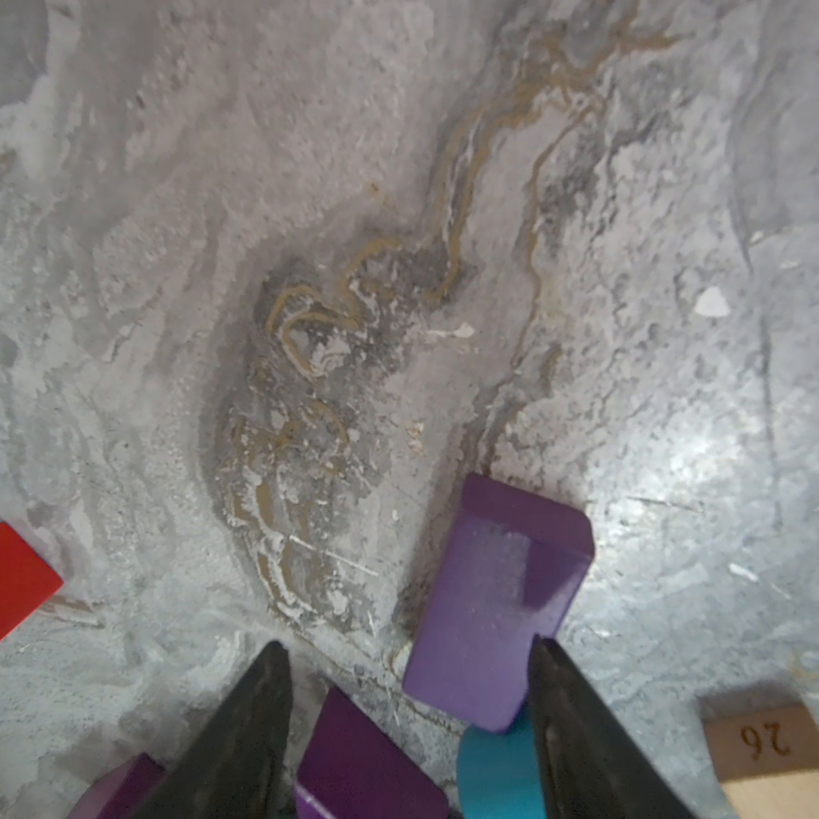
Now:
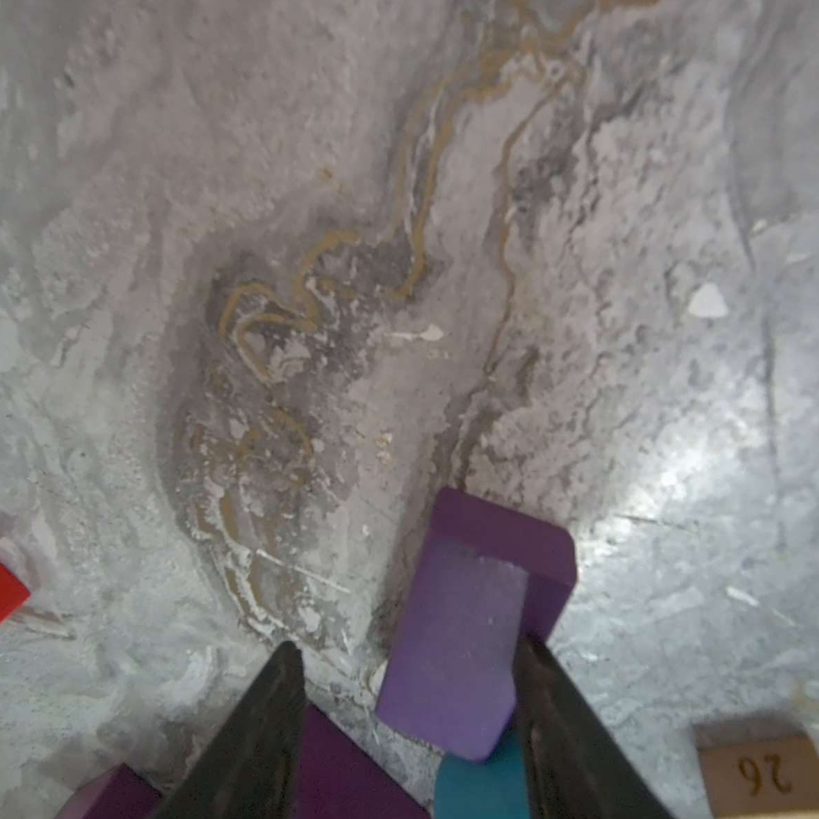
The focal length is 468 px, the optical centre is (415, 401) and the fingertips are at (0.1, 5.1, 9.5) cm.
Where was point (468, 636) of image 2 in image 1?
[493, 608]
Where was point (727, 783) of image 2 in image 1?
[730, 749]
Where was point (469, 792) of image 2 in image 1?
[489, 766]
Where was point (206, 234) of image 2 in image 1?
[259, 240]
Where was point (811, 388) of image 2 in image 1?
[803, 379]
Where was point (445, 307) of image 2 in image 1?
[476, 307]
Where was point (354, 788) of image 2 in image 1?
[376, 767]
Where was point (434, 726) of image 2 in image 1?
[459, 698]
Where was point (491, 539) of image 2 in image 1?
[514, 522]
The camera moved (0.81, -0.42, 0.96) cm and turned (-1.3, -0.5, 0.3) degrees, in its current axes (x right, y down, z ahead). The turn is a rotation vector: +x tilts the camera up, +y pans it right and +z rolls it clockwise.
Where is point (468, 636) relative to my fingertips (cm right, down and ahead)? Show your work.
Same point in image 1: (493, 608)
Lens distortion: small
Without the rotation = (493, 608) rotated by (1.3, 0.5, -0.3) degrees = (497, 595)
Parallax in y = 595 - 636 = -41 px
Pixels from centre = 595 - 401 = 194 px
Depth = (focal length × move down - pixels from centre × move ahead) / parallax = (468 × (-0.42) - 194 × 0.96) / (-41) = (-196.56 - 186.24) / (-41) = -382.8 / (-41) = 9.3 cm
Right of the camera ≈ 1.1 cm
Down from the camera ≈ 4.4 cm
From the fingertips = (right, down, depth) - fingertips = (1.1, 4.4, 9.3) - (0.1, 5.1, 9.5) = (1.0, -0.7, -0.2) cm
Between the fingers? yes
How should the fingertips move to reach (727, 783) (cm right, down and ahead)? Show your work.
Same point in image 1: (730, 749)
Lens distortion: small
Without the rotation = (730, 749) rotated by (1.3, 0.5, -0.3) degrees = (733, 733)
Parallax in y = 733 - 783 = -50 px
Pixels from centre = 733 - 401 = 332 px
Depth = (focal length × move down - pixels from centre × move ahead) / parallax = (468 × (-0.42) - 332 × 0.96) / (-50) = (-196.56 - 318.72) / (-50) = -515.28 / (-50) = 10.3 cm
Right of the camera ≈ 6.9 cm
Down from the camera ≈ 7.9 cm
From the fingertips = (right, down, depth) - fingertips = (6.9, 7.9, 10.3) - (0.1, 5.1, 9.5) = (6.8, 2.8, 0.8) cm
Between the fingers? no
